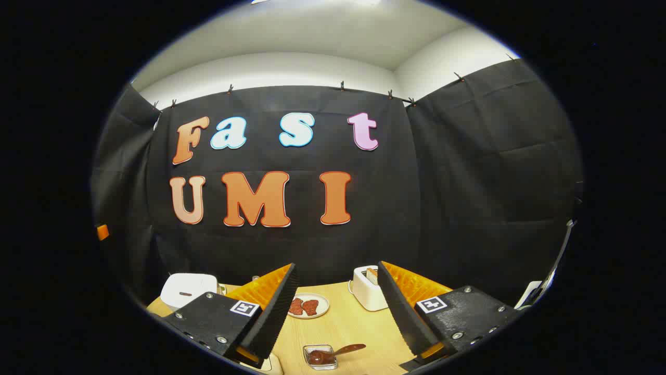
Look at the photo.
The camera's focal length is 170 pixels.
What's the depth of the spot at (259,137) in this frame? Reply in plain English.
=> Maybe 781 millimeters.
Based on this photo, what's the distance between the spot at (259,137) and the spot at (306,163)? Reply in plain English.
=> Straight line: 304 millimeters.
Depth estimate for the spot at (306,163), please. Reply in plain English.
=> Somewhere near 838 millimeters.
